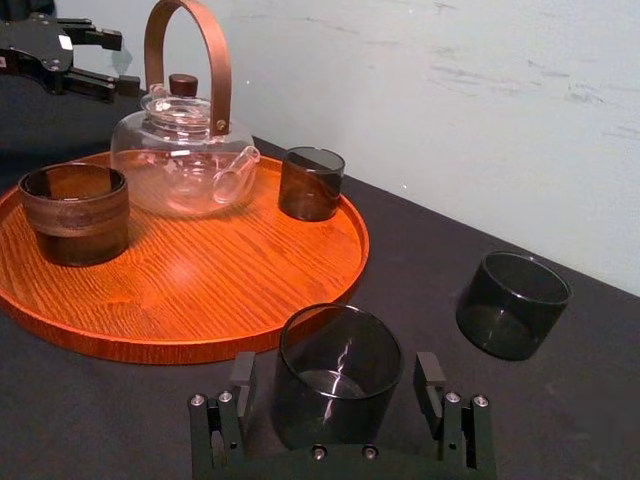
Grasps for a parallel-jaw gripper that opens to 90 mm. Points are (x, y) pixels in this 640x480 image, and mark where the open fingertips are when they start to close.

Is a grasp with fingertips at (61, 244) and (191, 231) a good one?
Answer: No

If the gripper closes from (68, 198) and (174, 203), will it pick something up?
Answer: No

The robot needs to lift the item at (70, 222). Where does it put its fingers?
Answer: [[10, 220], [141, 208]]

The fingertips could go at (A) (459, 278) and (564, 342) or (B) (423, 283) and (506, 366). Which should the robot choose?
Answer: A

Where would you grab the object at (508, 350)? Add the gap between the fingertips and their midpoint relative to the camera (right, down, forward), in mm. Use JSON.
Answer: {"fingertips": [[459, 277], [567, 333]], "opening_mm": 89, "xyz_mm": [152, 47, 316]}

